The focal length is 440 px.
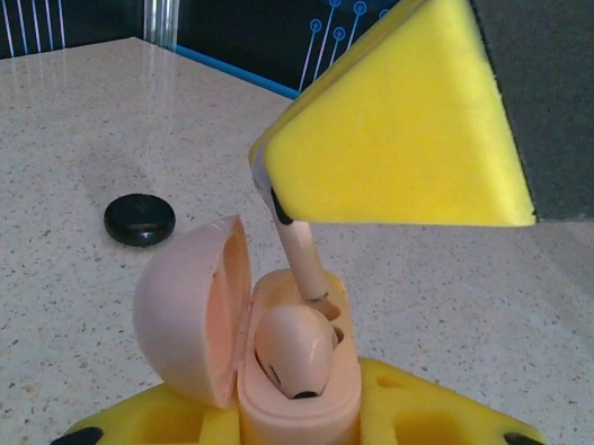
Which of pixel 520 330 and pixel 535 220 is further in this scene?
pixel 520 330

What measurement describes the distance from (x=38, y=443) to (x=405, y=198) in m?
0.213

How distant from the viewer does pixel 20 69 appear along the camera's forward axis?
1.626ft

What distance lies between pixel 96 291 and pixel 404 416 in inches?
9.77

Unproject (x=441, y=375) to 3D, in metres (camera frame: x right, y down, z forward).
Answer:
(0.092, 0.098, 0.278)

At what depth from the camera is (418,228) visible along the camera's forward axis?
415 mm

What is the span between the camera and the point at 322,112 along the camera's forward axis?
0.218 feet

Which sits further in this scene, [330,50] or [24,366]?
[330,50]

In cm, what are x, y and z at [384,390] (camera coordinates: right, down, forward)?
(1.4, 2.8, 7.2)

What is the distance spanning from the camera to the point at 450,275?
36.7cm

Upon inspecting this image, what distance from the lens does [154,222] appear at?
0.309m

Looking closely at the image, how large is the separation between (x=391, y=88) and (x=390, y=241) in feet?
1.100

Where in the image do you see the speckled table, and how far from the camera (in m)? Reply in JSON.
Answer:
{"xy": [47, 123], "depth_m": 0.417}

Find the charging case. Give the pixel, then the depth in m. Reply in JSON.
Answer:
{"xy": [308, 423], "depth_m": 0.063}

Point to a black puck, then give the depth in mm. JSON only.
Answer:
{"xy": [138, 220], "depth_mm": 305}

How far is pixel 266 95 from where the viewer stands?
603 millimetres

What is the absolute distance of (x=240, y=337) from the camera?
78mm

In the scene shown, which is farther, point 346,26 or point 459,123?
point 346,26

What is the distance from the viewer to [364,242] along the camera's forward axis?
377mm

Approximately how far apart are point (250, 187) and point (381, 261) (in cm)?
13.7
